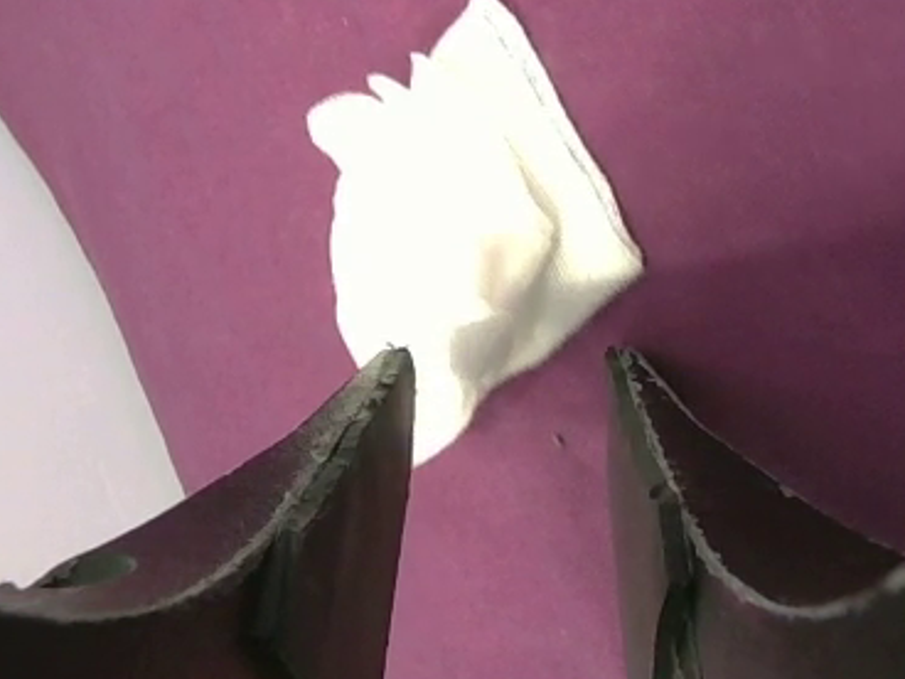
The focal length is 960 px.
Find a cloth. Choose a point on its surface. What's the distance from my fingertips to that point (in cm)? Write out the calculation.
Where the fingertips would meet: at (511, 361), depth ≈ 14.8 cm
Cloth: at (480, 242), depth ≈ 16.4 cm
Ahead = object depth - fingertip depth = 16.4 - 14.8 = 1.6 cm
Right of the fingertips ≈ -0.6 cm
Down from the fingertips ≈ -1.8 cm
Distance = √(ahead² + right² + down²) = √(1.6² + (-0.6)² + (-1.8)²) = 2.5 cm
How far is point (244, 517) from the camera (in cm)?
8.3
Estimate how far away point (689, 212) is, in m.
0.128
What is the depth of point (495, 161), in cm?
15.4
